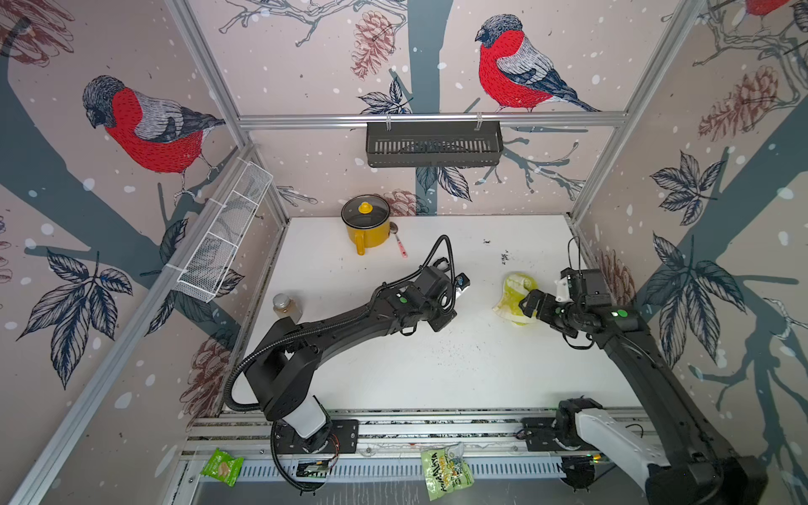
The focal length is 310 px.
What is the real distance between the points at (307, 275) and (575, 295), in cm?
82.1
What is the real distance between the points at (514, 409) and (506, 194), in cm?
75.2
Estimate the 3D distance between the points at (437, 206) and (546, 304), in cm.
65.0
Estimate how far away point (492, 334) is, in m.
0.926
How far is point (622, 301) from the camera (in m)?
0.996
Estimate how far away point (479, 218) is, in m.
1.249
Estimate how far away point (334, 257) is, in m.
1.111
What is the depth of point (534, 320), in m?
0.892
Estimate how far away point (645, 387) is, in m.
0.461
